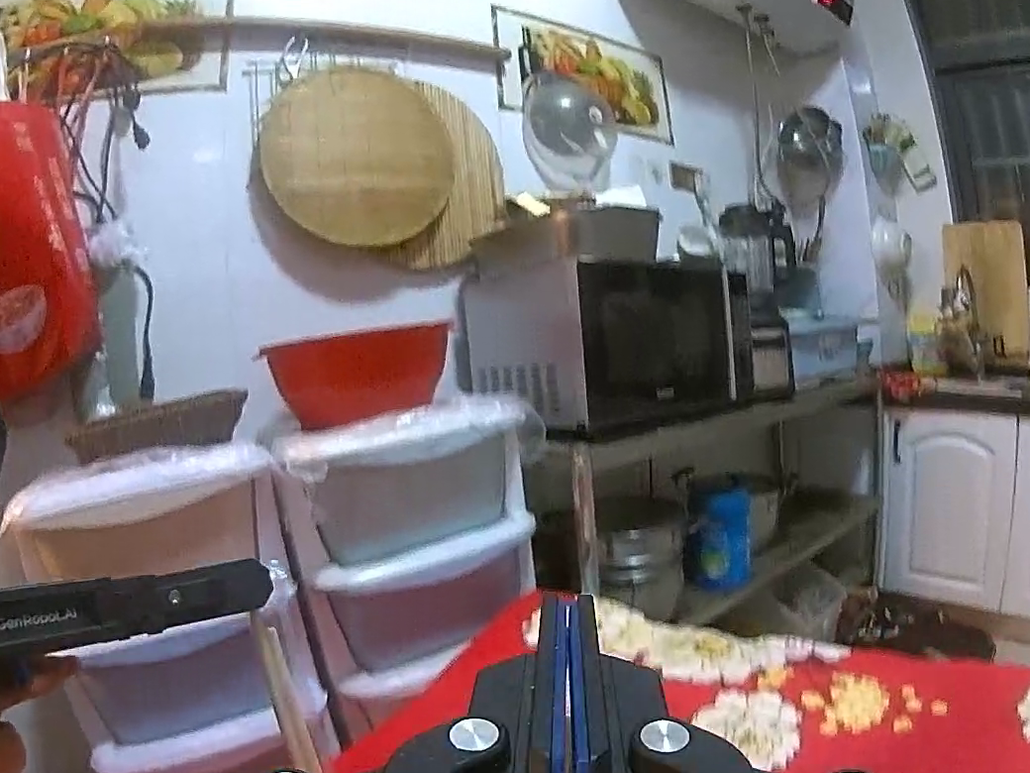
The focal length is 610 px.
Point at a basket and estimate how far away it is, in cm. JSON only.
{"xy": [204, 418], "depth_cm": 63.7}
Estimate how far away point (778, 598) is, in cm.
139.4
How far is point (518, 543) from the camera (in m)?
0.839
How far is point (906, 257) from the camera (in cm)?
175.3
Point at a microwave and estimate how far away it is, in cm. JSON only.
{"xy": [611, 347], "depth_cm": 92.3}
